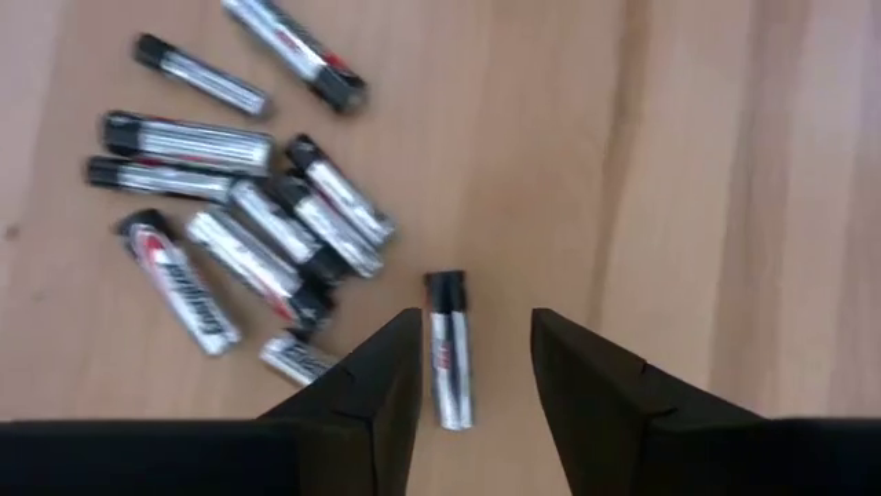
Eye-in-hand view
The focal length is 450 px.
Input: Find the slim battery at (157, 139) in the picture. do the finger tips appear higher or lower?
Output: Lower.
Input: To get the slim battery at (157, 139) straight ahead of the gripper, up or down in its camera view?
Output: Up.
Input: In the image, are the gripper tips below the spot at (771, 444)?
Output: No.
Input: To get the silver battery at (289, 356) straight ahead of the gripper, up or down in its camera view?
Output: Down.
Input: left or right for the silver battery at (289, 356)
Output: Left.
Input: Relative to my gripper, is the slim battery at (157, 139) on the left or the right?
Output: Left.
